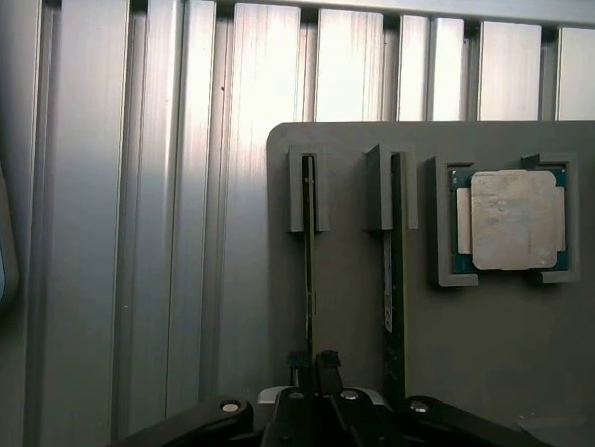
Please tell me the depth of the ram at [308, 256] as seen from the camera. Report lengths in mm. 168
Point to a grey holder tray. [351, 317]
